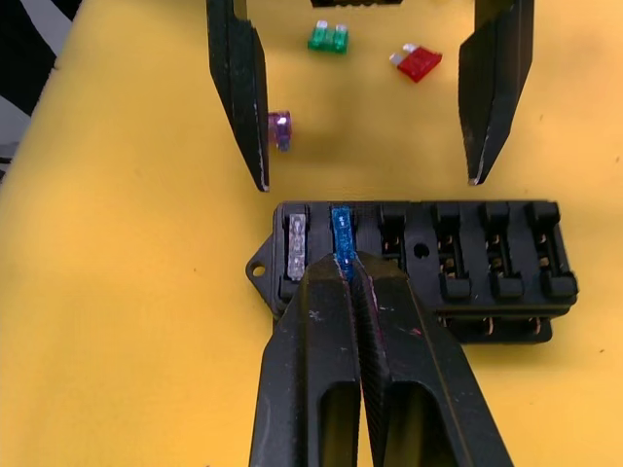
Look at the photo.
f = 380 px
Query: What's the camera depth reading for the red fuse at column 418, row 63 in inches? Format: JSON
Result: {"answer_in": 6.7}
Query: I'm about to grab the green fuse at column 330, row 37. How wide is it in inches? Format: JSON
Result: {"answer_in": 0.7}
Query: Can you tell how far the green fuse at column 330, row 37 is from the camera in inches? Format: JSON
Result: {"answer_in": 6.9}
